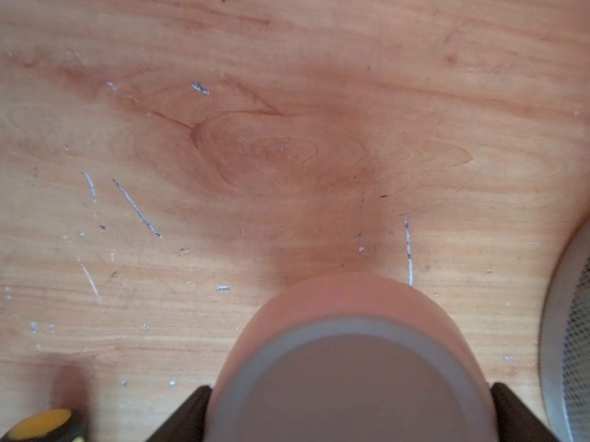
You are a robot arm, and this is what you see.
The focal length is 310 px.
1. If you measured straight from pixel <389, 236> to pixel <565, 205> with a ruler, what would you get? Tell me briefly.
The distance separating pixel <389, 236> and pixel <565, 205> is roughly 11.0 cm.
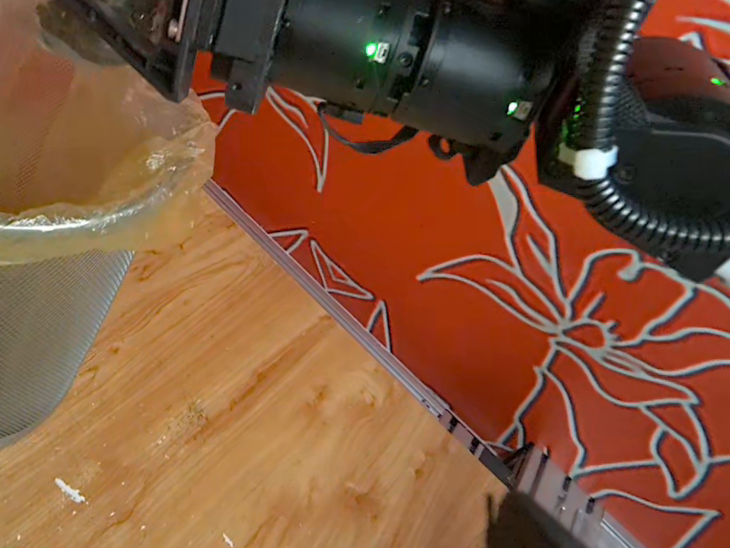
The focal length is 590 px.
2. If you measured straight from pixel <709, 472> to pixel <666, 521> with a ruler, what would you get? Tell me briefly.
The distance separating pixel <709, 472> and pixel <666, 521> is roughly 7.8 cm.
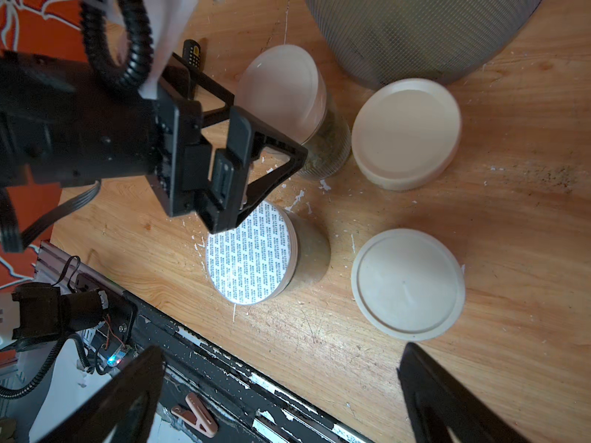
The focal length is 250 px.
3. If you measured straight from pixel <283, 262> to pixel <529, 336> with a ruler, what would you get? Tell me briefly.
The distance separating pixel <283, 262> and pixel <529, 336> is roughly 22.4 cm.
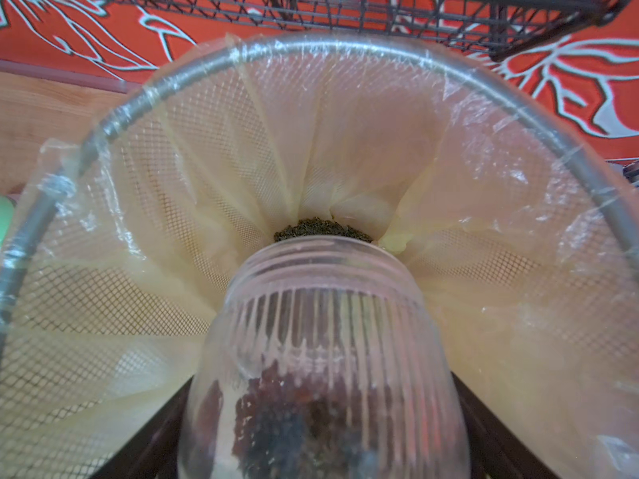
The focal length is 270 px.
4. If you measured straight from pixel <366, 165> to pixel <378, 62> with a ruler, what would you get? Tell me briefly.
The distance separating pixel <366, 165> and pixel <378, 62> is roughly 7.8 cm.
